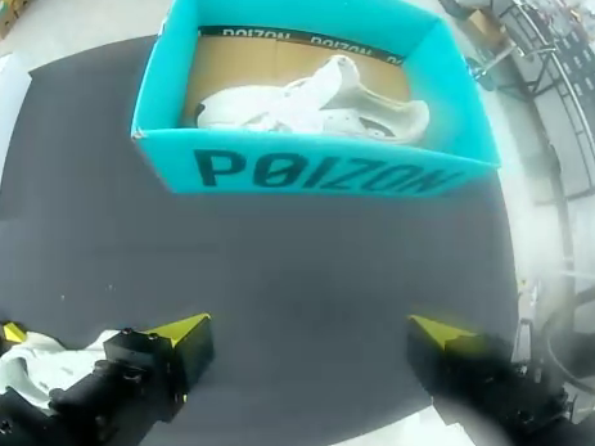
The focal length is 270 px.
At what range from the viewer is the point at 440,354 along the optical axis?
7.2 centimetres

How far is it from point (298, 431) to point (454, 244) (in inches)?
15.47

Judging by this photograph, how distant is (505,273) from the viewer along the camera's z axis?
440 mm

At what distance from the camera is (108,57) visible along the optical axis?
330 millimetres

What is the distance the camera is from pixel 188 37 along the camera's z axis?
0.299 metres

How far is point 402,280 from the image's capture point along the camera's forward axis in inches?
14.93

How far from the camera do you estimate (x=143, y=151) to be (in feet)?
0.674

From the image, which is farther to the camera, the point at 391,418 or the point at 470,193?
the point at 470,193

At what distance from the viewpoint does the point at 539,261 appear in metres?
1.546

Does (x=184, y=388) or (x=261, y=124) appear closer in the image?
(x=184, y=388)

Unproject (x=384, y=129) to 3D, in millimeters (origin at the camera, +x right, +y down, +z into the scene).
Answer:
(125, -136, 361)

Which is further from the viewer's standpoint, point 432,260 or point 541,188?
point 541,188

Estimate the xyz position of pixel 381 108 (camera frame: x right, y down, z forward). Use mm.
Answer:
(112, -156, 333)

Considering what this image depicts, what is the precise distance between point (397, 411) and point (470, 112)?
47.9 cm

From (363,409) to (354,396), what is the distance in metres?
0.033

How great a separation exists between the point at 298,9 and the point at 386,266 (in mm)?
421

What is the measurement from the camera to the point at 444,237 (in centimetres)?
41.0
